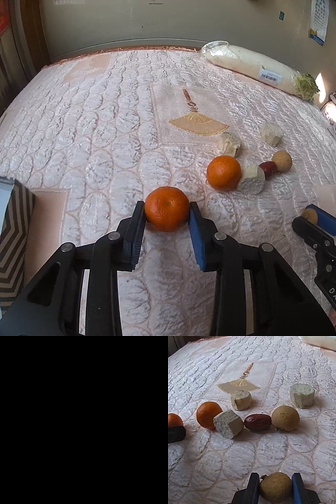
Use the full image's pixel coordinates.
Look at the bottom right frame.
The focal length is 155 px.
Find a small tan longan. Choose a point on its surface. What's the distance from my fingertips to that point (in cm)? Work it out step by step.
Where the fingertips would meet: at (273, 481), depth ≈ 12.9 cm
Small tan longan: at (275, 486), depth ≈ 10.7 cm
Forward = object depth - fingertip depth = 10.7 - 12.9 = -2.2 cm
Right of the fingertips ≈ 0.1 cm
Down from the fingertips ≈ -0.2 cm
Straight-line distance = sqrt(forward^2 + right^2 + down^2) = sqrt((-2.2)^2 + 0.1^2 + (-0.2)^2) = 2.2 cm
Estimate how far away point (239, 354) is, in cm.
32.1
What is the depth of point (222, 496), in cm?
12.6
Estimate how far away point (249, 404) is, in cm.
19.5
